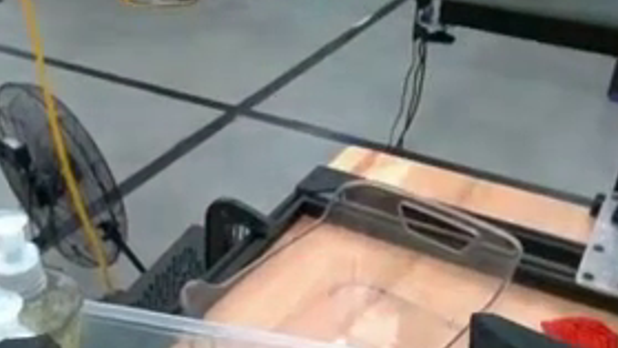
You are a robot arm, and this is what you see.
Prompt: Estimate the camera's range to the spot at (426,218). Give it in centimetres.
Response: 79.0cm

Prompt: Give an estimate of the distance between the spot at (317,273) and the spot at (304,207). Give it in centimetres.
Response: 10.8cm

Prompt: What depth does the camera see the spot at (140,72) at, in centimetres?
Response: 334.8cm

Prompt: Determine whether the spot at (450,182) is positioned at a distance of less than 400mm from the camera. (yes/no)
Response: no

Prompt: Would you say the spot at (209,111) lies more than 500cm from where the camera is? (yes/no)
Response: no

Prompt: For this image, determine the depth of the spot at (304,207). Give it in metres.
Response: 0.812m

